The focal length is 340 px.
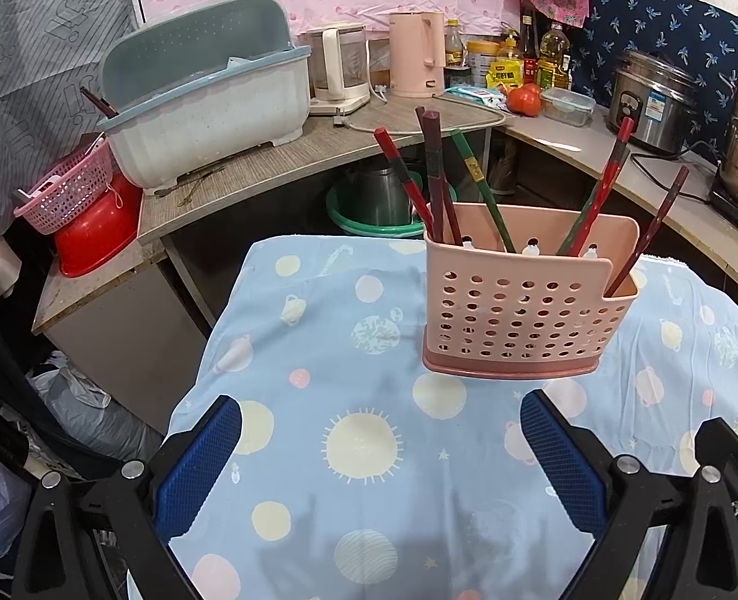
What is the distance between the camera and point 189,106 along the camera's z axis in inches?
17.38

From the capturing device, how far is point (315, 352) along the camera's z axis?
34.1cm

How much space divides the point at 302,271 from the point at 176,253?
0.975ft

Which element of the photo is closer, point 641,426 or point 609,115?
point 641,426

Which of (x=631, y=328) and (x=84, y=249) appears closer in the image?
(x=631, y=328)

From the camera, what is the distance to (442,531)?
21.8 cm

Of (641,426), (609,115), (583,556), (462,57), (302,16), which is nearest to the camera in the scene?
(583,556)

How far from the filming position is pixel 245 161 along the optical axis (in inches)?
22.43

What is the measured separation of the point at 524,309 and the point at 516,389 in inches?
3.78

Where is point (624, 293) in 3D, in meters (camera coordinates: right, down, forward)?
(0.223, -0.005, 0.240)

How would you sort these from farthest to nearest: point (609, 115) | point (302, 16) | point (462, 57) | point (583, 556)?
point (462, 57) → point (609, 115) → point (302, 16) → point (583, 556)

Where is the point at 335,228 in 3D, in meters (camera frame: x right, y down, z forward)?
(-0.093, -0.199, 0.941)

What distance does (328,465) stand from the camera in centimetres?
26.5

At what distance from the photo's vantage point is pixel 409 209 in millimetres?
864

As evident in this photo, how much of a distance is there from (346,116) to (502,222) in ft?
1.955

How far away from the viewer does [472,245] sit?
0.928 ft

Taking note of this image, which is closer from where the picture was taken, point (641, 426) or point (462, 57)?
point (641, 426)

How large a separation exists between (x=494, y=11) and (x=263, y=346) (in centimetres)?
126.6

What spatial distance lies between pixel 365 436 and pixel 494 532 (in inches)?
5.44

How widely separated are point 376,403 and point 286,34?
2.286 ft

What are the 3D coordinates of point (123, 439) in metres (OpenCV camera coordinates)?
(-0.656, 0.372, 0.686)

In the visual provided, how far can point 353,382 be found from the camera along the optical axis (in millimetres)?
318

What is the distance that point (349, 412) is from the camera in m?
0.297
